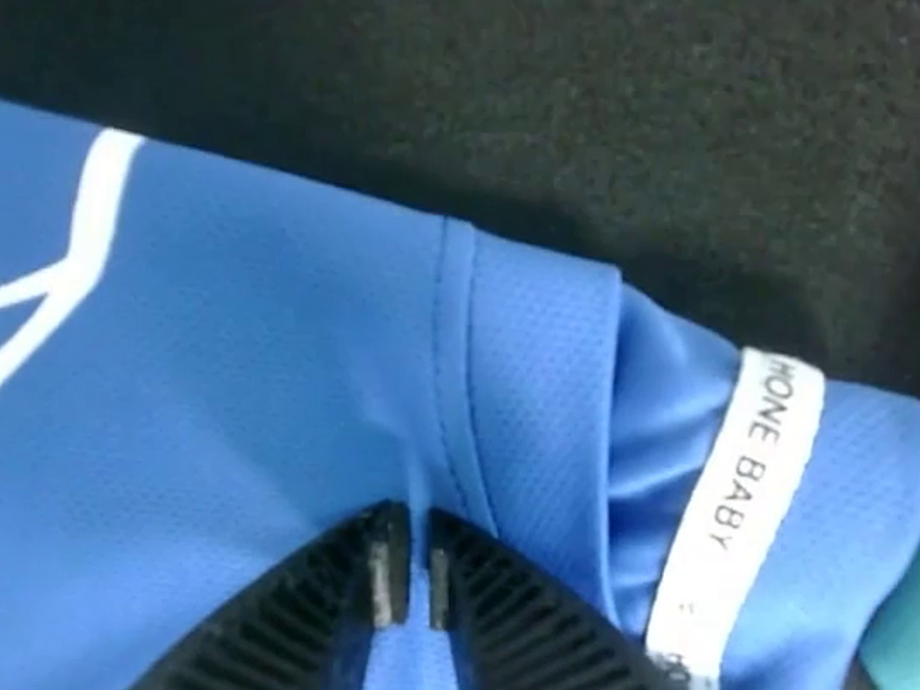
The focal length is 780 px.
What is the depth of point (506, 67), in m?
0.133
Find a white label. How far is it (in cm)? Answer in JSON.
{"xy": [750, 475], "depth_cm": 12.1}
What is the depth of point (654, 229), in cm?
13.7
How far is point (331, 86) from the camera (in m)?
0.133
